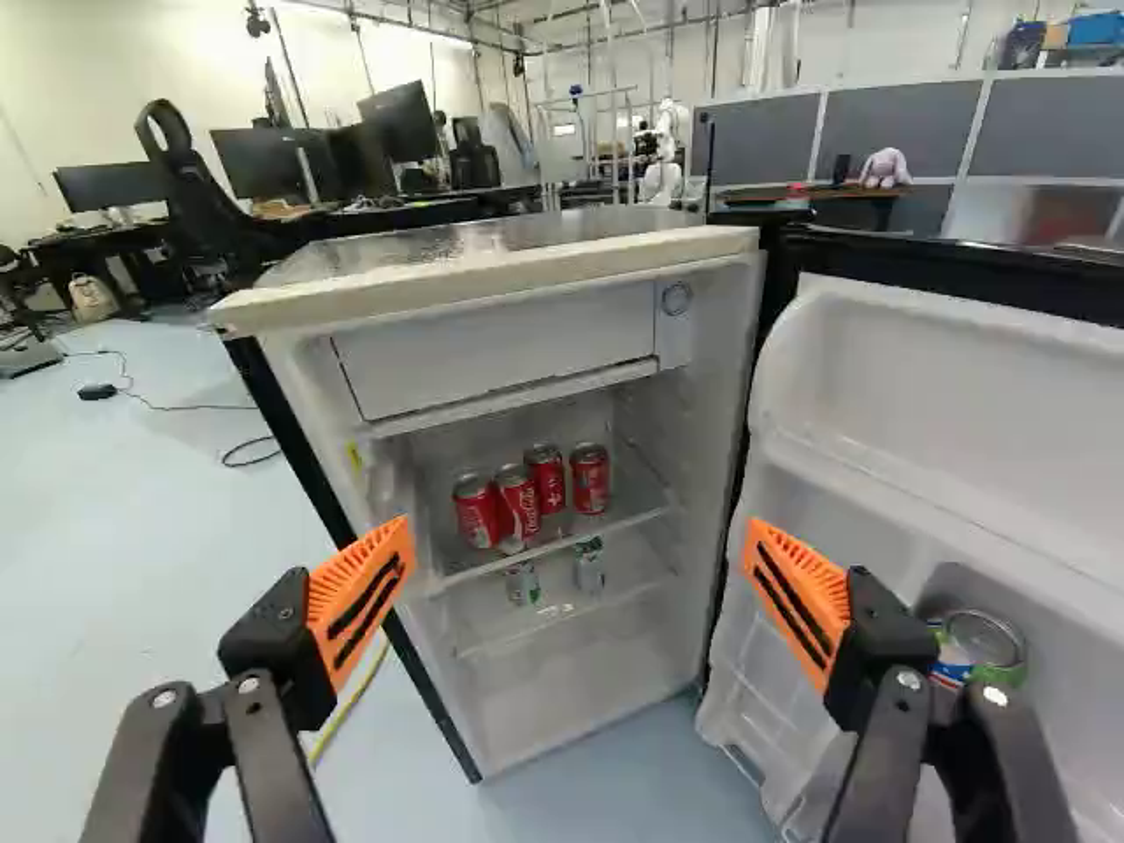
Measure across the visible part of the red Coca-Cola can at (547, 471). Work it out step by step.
Actual size: about 11.0 cm
Edge pixels: (538, 443), (559, 510)
Size in the image = sqrt((559 - 538)^2 + (510 - 443)^2) = 70 px
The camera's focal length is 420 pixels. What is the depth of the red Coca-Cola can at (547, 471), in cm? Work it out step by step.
Depth = focal length * actual size / size in the image = 420 * 11.0 / 70 = 66.0 cm
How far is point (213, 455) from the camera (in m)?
1.713
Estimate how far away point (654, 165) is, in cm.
264.2
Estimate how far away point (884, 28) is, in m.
5.281
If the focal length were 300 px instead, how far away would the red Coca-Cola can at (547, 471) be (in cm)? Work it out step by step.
Depth = focal length * actual size / size in the image = 300 * 11.0 / 70 = 47.1 cm
